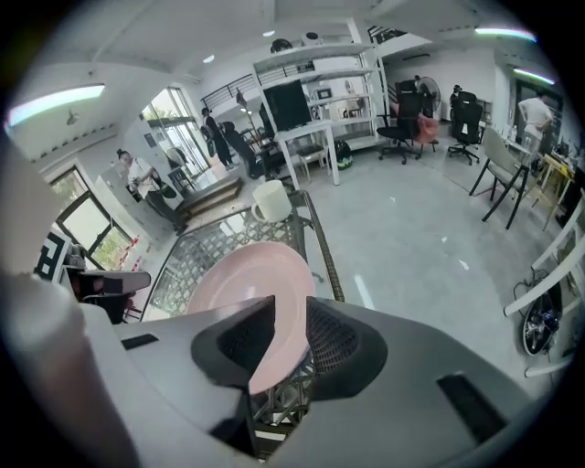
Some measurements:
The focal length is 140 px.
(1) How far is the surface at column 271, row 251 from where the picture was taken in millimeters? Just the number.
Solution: 267
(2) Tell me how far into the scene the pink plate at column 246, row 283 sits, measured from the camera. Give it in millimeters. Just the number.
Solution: 260
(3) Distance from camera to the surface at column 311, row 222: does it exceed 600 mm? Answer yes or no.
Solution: no
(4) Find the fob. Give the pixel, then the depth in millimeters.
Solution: not in the image
